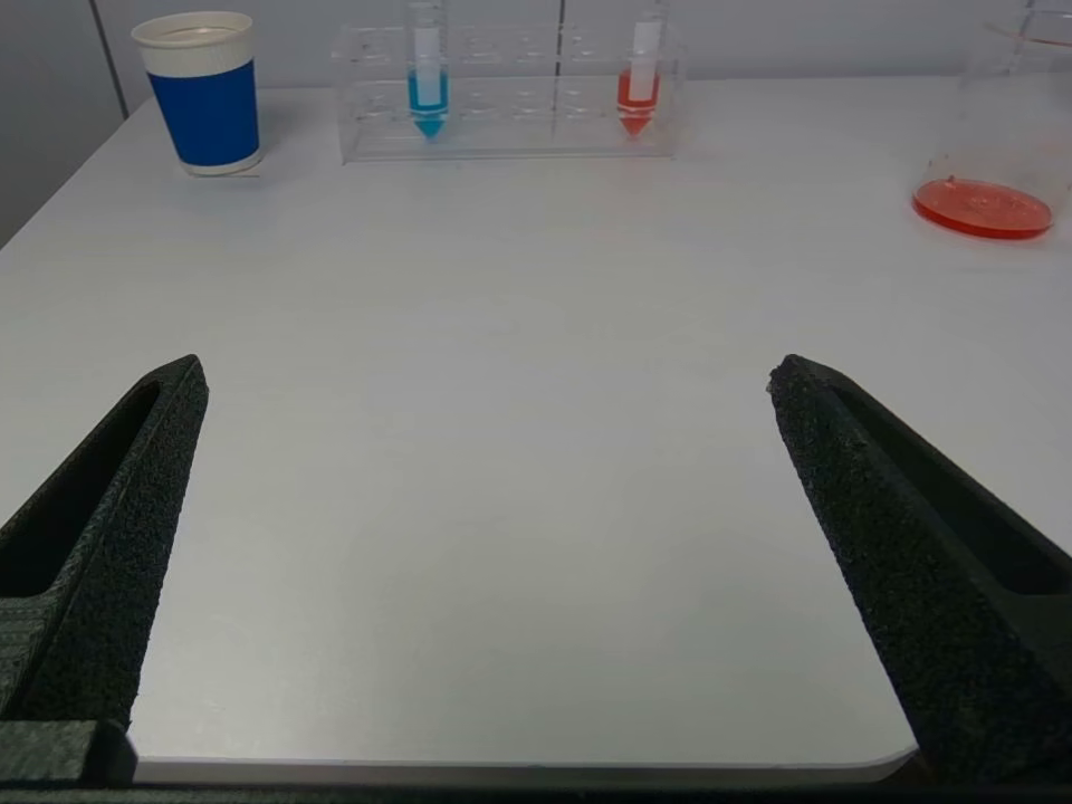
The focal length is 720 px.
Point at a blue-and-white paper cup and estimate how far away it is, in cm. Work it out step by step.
Location: (174, 40)
Endpoints: (156, 97), (256, 90)
Size in the image = sqrt((256 - 156)^2 + (97 - 90)^2) = 100 px
True size: about 6.6 cm
Distance from the camera = focal length * true size / size in the image = 720 * 6.6 / 100 = 47.5 cm
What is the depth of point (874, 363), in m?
0.330
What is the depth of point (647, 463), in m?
0.287
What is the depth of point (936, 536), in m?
0.081
